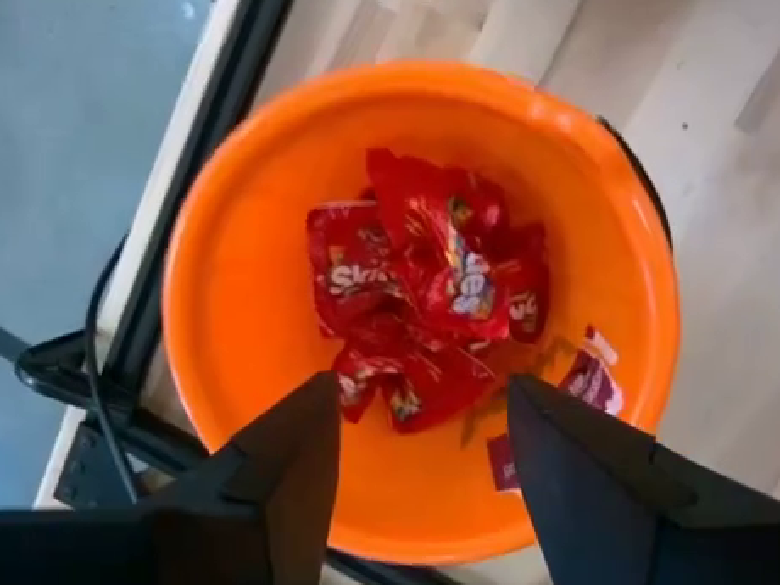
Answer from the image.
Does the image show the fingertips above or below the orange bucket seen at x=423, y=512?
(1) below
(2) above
(2)

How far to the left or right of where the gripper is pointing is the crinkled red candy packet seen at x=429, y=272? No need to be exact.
right 1 cm

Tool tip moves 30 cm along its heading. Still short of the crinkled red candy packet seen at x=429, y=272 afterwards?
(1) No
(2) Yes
(1)

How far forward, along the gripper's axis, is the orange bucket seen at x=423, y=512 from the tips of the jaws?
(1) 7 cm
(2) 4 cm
(1)

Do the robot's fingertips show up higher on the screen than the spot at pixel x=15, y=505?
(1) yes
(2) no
(1)

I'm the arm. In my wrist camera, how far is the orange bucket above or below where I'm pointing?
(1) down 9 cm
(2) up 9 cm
(1)

